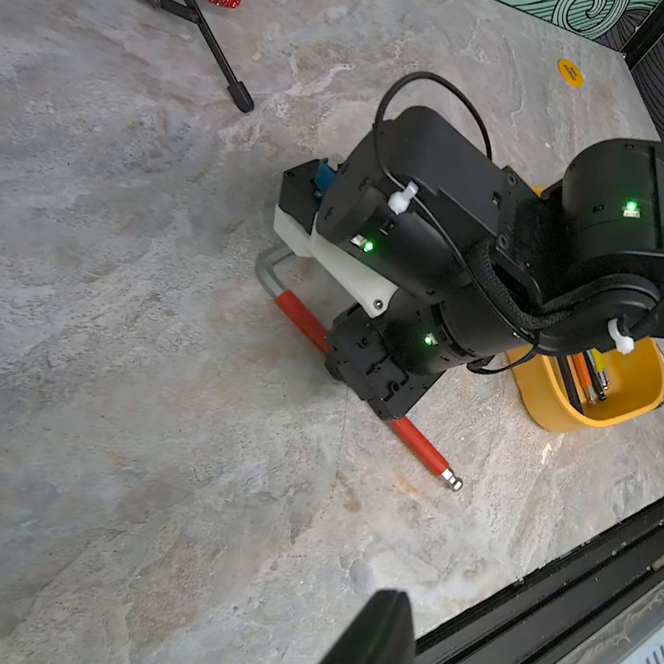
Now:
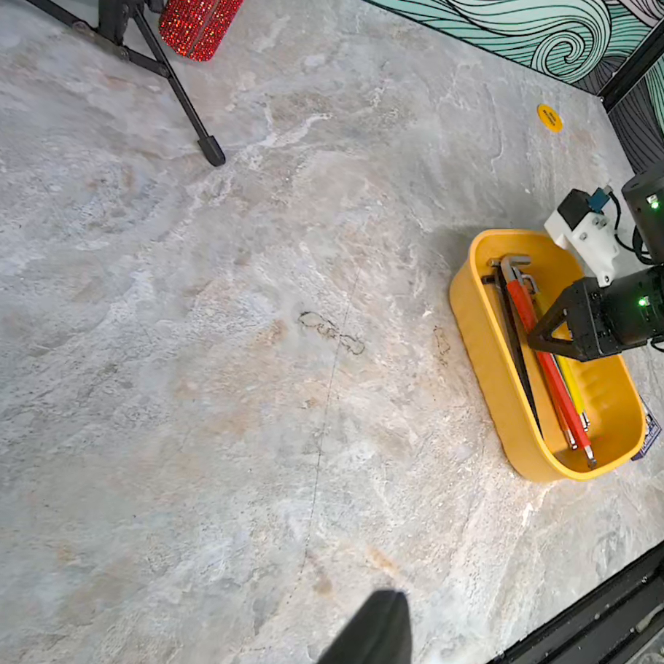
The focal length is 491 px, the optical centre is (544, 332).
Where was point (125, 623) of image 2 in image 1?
[175, 524]
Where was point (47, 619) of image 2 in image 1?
[107, 515]
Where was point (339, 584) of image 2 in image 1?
[367, 505]
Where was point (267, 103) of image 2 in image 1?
[292, 53]
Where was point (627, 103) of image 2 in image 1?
[651, 58]
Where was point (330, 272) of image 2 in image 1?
hidden
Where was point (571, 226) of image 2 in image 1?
hidden
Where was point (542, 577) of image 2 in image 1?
[561, 512]
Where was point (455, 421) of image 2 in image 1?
hidden
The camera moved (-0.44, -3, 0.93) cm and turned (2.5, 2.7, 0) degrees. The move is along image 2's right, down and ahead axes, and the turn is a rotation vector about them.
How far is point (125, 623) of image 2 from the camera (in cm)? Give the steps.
In image 1: (175, 524)
Lens distortion: small, but non-square pixels can throw off triangulation
Depth ≈ 27.3 cm
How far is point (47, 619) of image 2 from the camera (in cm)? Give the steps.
In image 1: (107, 515)
Lens distortion: small, but non-square pixels can throw off triangulation
Depth ≈ 25.6 cm
